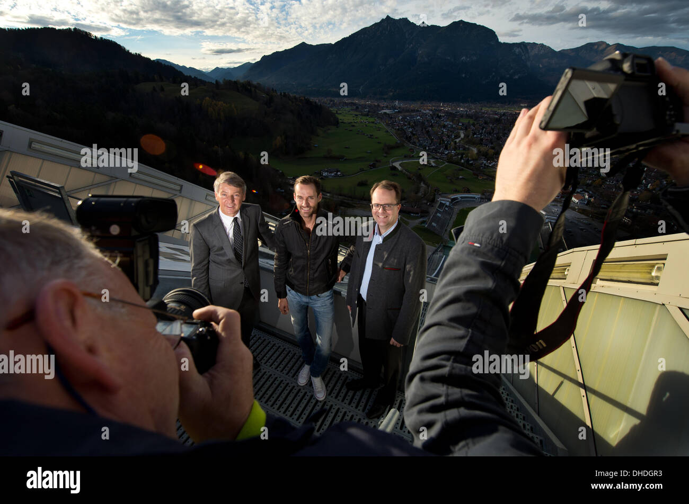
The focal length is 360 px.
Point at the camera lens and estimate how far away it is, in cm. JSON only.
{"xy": [185, 302], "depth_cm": 47.0}
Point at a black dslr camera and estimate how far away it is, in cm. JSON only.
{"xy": [140, 263], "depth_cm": 40.7}
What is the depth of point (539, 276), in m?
0.399
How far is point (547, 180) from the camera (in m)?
0.329
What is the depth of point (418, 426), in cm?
30.8
